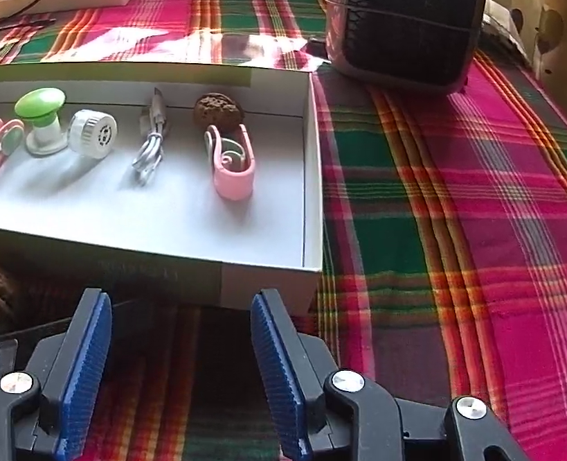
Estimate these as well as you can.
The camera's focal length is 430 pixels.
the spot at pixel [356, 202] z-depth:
23.4 centimetres
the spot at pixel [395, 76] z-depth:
29.7 centimetres
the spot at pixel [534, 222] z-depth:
24.1 centimetres
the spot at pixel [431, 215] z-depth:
23.4 centimetres
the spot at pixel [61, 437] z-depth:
6.4 centimetres
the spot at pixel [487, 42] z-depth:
42.3 centimetres
